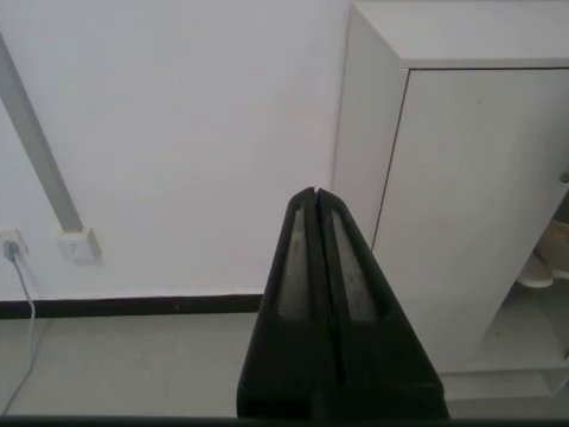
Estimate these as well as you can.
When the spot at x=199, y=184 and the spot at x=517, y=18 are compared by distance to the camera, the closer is the spot at x=517, y=18.
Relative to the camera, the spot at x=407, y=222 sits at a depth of 0.473 m.
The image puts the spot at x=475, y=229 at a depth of 0.497 m.
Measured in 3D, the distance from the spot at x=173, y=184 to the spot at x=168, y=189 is 0.015 m.
